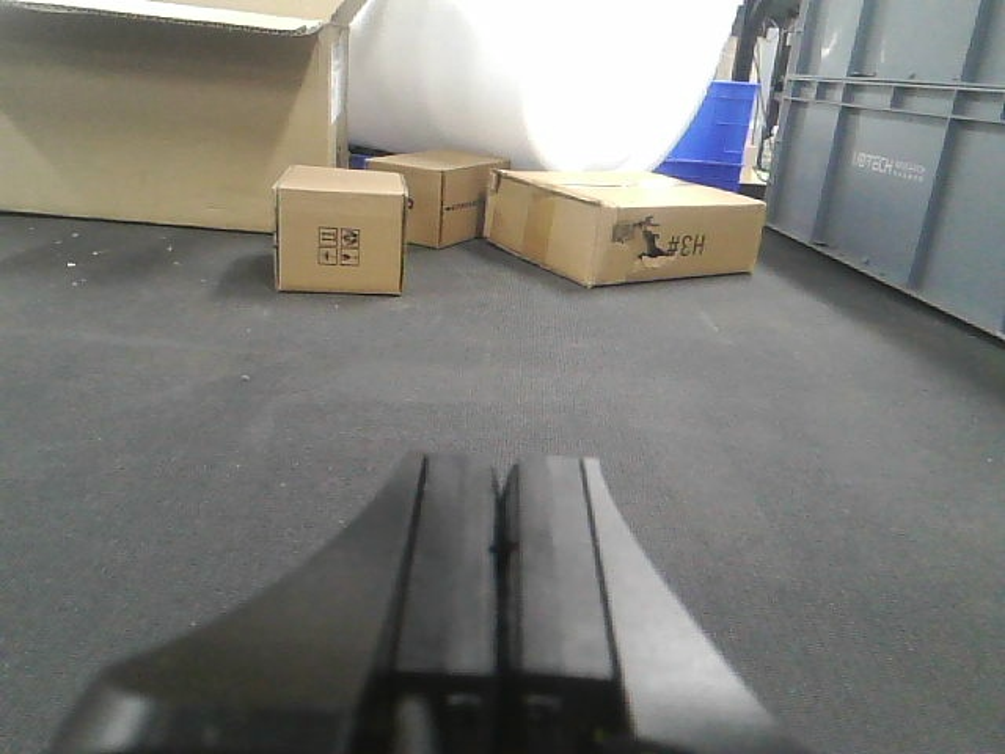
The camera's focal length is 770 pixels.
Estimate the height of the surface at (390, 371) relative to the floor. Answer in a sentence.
Relative to the floor, the height of the surface at (390, 371) is 0.0 cm.
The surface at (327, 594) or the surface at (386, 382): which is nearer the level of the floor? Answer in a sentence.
Of the surface at (327, 594) and the surface at (386, 382), the surface at (386, 382) is lower.
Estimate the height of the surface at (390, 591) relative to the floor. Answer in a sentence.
Relative to the floor, the height of the surface at (390, 591) is 16.2 cm.
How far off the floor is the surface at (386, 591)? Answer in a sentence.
Measured up from the floor, the surface at (386, 591) is at 16.2 cm.
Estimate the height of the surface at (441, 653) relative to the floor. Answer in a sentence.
Relative to the floor, the height of the surface at (441, 653) is 16.1 cm.
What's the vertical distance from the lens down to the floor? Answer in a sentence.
The lens's height over the floor is 21.6 cm.
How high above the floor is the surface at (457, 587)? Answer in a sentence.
Measured up from the floor, the surface at (457, 587) is at 16.0 cm.
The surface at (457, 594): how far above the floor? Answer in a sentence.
The surface at (457, 594) is 16.0 cm above the floor.
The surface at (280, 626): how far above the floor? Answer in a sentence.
The surface at (280, 626) is 16.4 cm above the floor.
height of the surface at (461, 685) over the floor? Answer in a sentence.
Measured up from the floor, the surface at (461, 685) is at 16.0 cm.
